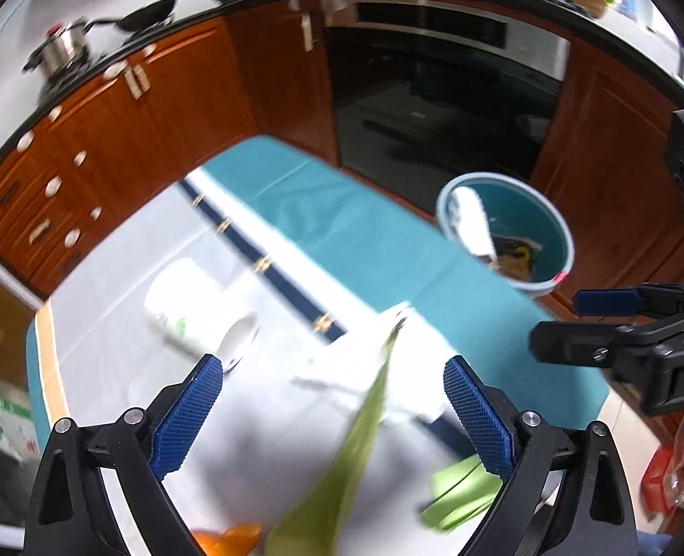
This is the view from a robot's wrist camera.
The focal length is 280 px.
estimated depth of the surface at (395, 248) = 11.2 inches
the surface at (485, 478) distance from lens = 6.2 inches
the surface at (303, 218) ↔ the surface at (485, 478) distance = 12.3 inches
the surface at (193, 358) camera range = 9.2 inches
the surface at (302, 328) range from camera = 9.7 inches
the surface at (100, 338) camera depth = 9.8 inches
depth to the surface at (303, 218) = 12.4 inches
